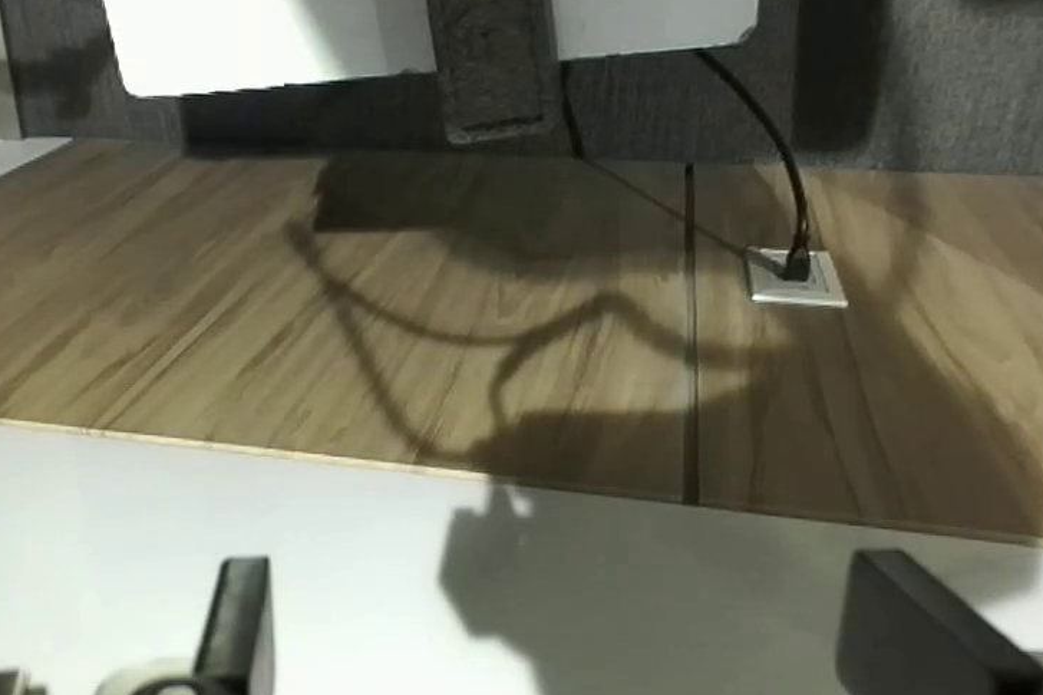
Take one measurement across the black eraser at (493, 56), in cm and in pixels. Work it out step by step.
True size ≈ 4.8 cm
Edge pixels: (437, 64), (551, 48)
Size in the image = √((551 - 437)² + (64 - 48)²) = 115 px
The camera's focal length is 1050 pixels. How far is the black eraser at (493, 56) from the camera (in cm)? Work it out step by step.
Depth = focal length · true size / size in the image = 1050 · 4.8 / 115 = 43.8 cm
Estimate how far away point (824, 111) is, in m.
1.327
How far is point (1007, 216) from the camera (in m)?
1.164
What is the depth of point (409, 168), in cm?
138.1
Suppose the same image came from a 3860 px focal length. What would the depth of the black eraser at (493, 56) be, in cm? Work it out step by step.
Depth = focal length · true size / size in the image = 3860 · 4.8 / 115 = 161.1 cm
